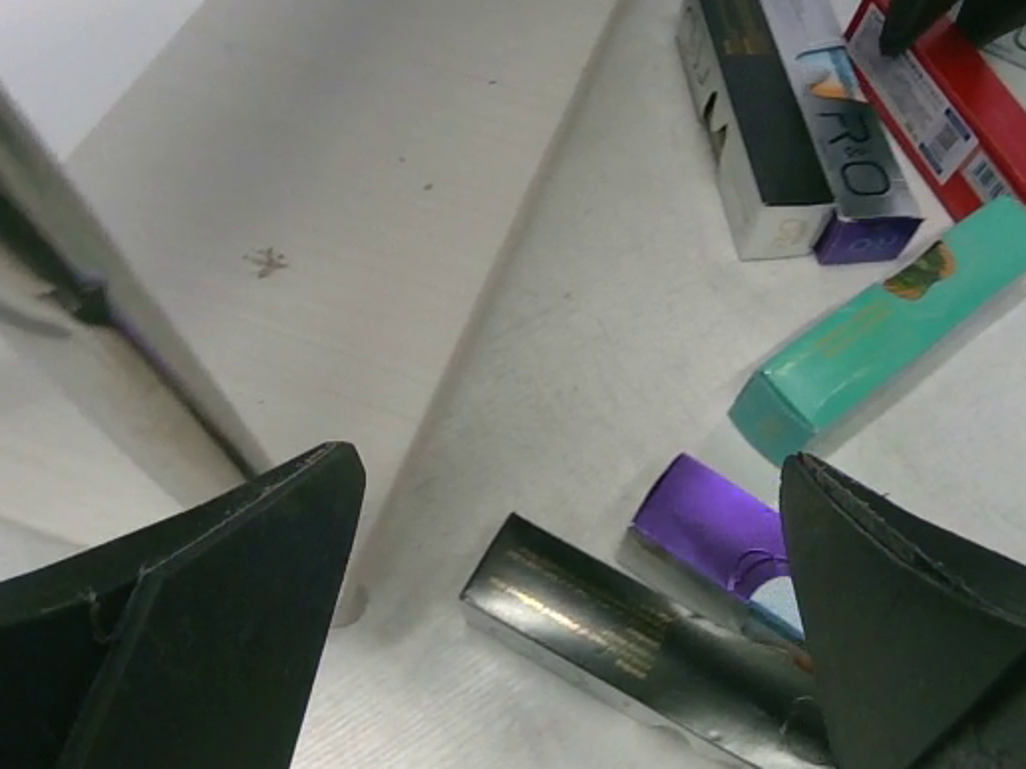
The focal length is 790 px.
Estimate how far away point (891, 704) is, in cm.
9.8
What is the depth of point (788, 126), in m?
0.421
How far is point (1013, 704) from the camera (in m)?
0.072
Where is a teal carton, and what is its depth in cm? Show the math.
Position in the image: (808, 388)
Endpoints: (865, 290), (918, 358)
Apparent size = √((918 − 865)² + (358 − 290)²) = 86 px
Actual size ≈ 4.0 cm
Distance = focal length × actual size / apparent size = 790 × 4.0 / 86 = 36.7 cm
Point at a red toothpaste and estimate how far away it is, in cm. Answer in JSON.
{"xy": [953, 116], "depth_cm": 44.2}
